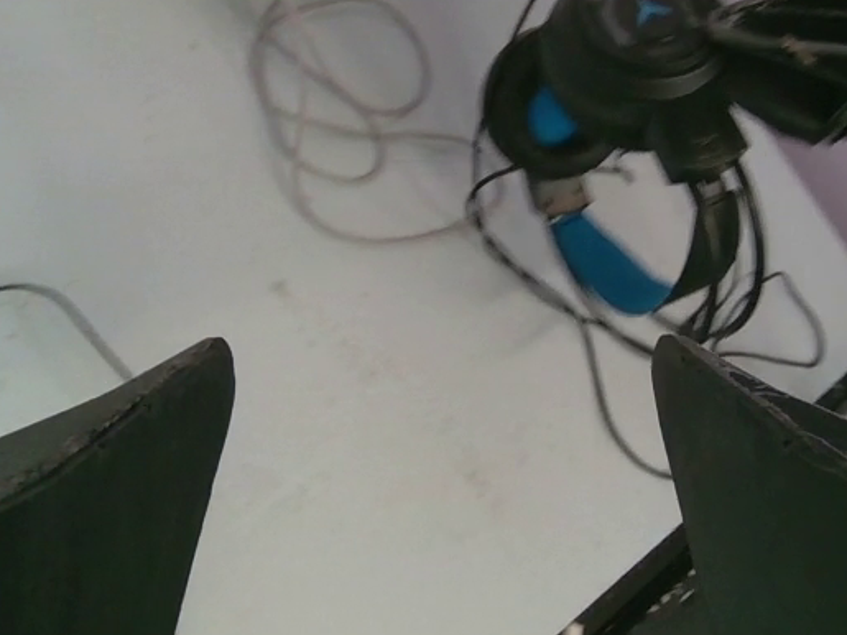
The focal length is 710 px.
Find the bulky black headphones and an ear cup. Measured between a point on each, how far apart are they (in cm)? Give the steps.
Bulky black headphones: at (601, 88), depth ≈ 35.4 cm
Ear cup: at (553, 157), depth ≈ 42.8 cm
Difference across the image ≈ 2.7 cm
Depth difference = 42.8 − 35.4 = 7.4 cm
Total distance = √(difference across the image² + depth difference²) = √(2.7² + 7.4²) = 7.9 cm
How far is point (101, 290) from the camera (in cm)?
39.3
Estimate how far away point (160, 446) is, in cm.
10.9
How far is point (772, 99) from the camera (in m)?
0.373
